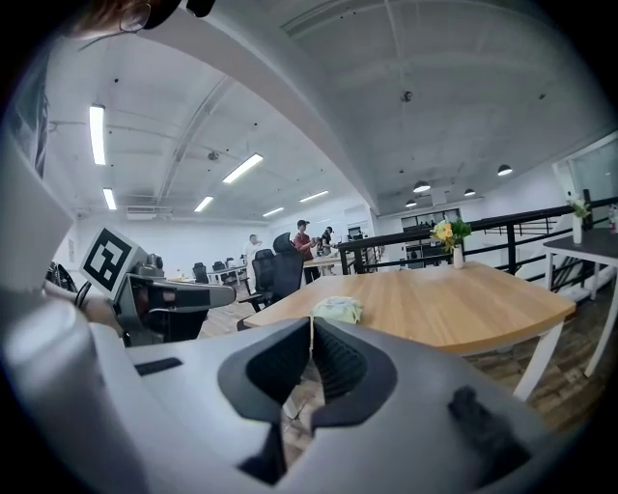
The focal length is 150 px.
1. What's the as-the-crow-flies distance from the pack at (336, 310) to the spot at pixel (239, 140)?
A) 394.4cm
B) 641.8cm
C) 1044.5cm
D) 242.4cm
A
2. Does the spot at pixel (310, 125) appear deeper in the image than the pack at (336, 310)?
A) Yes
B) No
A
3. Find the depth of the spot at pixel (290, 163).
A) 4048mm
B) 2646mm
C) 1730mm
A
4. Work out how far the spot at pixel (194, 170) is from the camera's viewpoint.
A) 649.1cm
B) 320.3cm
B
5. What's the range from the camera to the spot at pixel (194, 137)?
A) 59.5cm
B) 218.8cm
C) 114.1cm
B
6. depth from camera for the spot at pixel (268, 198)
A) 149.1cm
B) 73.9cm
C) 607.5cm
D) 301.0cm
C
